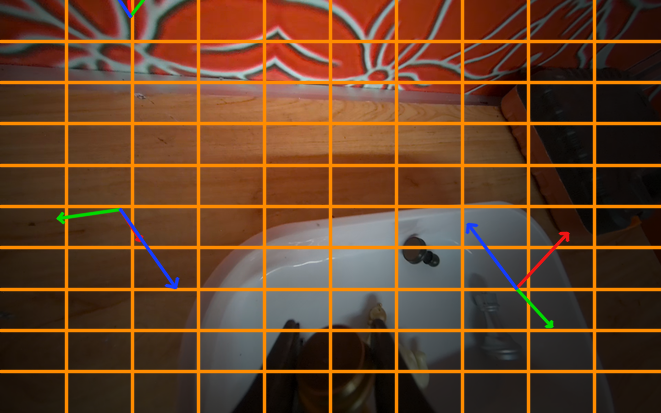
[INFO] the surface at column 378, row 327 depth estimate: 0.087 m.
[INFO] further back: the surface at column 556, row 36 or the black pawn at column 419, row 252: The surface at column 556, row 36.
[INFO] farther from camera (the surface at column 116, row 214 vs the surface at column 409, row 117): The surface at column 409, row 117.
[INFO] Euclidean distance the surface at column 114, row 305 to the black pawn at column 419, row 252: 0.206 m.
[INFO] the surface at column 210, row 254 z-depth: 0.158 m.
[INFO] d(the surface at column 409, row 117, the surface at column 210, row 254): 0.231 m.
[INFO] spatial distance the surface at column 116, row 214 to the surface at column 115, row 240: 0.016 m.
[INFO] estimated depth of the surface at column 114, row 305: 0.136 m.
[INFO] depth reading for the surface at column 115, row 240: 0.145 m.
